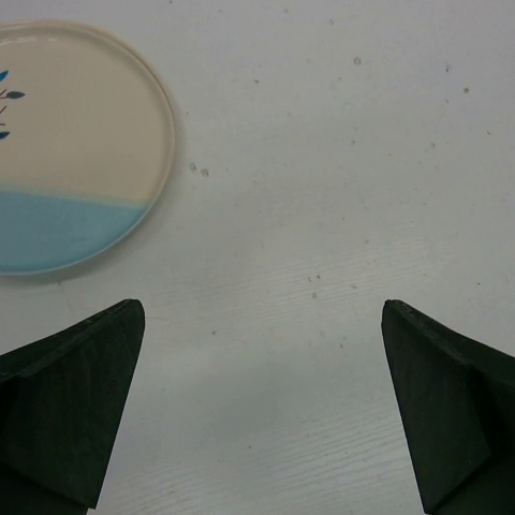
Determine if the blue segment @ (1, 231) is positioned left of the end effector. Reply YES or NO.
YES
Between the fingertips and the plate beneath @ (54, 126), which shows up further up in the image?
the plate beneath @ (54, 126)
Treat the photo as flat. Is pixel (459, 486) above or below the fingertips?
below
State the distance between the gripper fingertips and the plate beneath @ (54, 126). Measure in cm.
28.5 cm
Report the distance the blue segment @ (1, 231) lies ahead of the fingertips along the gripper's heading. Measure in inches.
5.2 in
